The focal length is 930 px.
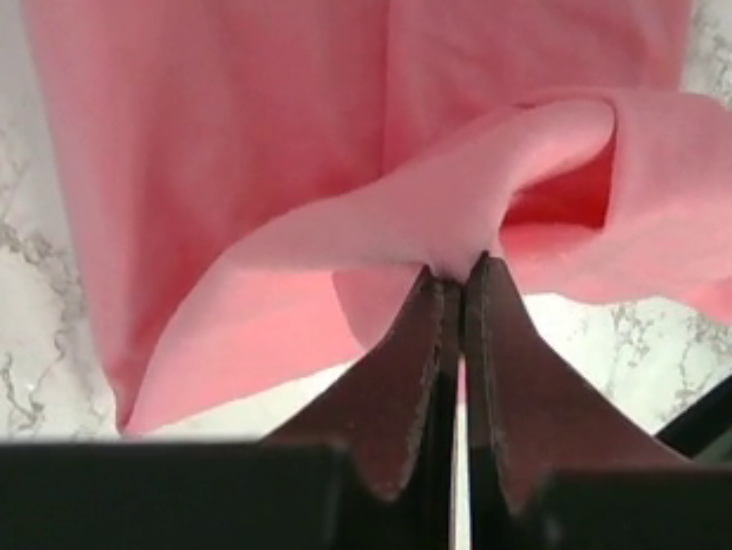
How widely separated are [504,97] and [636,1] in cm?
5.9

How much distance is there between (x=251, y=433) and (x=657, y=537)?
0.890 ft

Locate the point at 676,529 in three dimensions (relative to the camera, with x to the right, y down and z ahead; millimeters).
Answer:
(11, 9, 32)

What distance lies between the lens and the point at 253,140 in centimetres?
23.9

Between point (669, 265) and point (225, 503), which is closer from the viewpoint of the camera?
point (225, 503)

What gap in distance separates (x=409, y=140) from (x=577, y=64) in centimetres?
6.5

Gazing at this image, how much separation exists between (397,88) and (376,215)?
4.08 inches

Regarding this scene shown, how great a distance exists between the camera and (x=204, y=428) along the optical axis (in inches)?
11.25

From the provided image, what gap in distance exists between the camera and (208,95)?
0.23 metres

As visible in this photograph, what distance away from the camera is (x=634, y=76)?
295mm

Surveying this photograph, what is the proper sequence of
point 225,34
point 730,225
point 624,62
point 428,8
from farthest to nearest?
point 624,62, point 428,8, point 225,34, point 730,225

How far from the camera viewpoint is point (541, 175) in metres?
0.17

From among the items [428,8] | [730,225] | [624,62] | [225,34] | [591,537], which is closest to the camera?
[591,537]

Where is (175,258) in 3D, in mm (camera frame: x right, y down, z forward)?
(-47, -5, 241)

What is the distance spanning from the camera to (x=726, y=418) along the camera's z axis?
456 mm

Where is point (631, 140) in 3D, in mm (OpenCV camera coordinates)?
(51, -25, 171)

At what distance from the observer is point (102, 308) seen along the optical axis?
0.24 m

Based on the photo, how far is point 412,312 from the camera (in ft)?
0.39

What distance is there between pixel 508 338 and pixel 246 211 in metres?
0.15

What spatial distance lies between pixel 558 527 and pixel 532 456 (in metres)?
0.04

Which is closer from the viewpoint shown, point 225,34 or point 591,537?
point 591,537

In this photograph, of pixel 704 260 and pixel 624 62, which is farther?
pixel 624 62

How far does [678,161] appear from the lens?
17.7 cm
